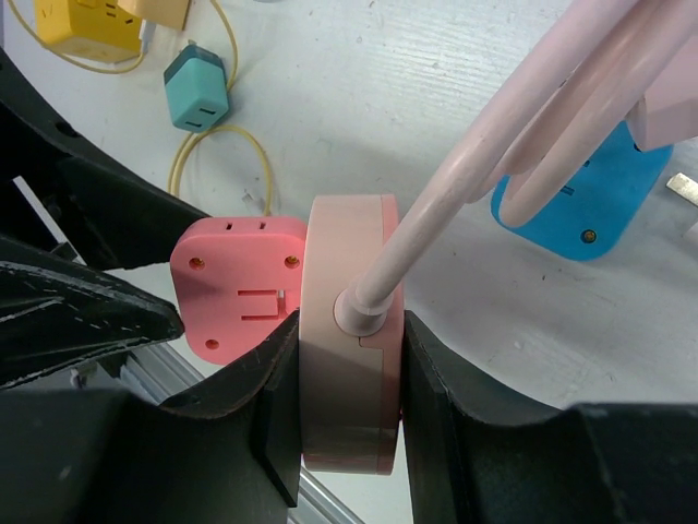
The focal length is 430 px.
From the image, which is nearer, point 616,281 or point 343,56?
point 616,281

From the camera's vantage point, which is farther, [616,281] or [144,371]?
[144,371]

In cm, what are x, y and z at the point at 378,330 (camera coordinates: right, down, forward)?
(0.6, 1.6, 11.3)

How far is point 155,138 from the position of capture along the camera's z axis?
372 mm

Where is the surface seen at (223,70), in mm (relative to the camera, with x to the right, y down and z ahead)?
(-96, -142, 305)

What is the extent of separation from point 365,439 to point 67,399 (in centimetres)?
9.7

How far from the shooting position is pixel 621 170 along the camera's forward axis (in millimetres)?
166

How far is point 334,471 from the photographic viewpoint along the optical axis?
132 mm

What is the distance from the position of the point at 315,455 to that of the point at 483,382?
6.4 cm

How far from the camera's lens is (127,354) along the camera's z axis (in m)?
0.451

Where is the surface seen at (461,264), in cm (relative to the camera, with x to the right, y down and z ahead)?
(5.5, -0.2, 22.7)

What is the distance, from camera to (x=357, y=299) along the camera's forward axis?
10.1 centimetres

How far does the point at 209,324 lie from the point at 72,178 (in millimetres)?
81

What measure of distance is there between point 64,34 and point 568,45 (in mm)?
387

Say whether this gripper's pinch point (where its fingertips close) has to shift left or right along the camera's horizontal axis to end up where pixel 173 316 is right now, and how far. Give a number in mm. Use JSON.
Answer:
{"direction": "left", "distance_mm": 59}

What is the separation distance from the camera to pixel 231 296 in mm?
163

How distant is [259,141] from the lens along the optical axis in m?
0.299

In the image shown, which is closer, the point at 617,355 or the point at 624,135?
the point at 624,135

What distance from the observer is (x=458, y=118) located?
216 millimetres

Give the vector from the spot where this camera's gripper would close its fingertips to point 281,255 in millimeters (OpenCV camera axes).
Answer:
(-26, -22, 5)

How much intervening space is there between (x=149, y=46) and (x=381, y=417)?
0.377 meters

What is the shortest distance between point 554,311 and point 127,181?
7.78 inches

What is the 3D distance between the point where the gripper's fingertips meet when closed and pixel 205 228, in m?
0.065

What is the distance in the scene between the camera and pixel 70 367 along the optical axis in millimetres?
146

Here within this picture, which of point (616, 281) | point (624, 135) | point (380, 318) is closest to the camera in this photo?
point (380, 318)

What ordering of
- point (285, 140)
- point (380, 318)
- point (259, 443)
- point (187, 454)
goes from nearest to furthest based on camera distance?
point (187, 454) → point (259, 443) → point (380, 318) → point (285, 140)

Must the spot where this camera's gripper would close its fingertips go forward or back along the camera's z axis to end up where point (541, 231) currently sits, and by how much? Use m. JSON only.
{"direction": "forward", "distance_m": 0.037}
